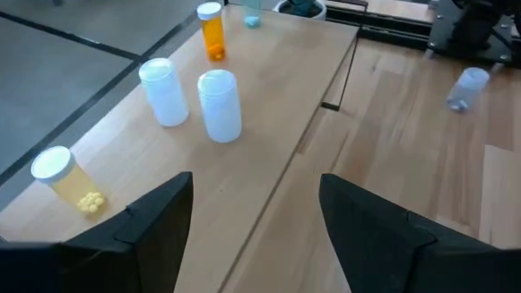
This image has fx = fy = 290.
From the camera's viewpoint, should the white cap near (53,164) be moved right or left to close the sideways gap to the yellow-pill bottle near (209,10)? right
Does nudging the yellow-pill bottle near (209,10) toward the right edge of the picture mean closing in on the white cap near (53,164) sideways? no
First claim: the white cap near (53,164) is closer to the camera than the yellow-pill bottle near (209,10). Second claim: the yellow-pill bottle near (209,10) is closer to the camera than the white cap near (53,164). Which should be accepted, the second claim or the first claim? the first claim
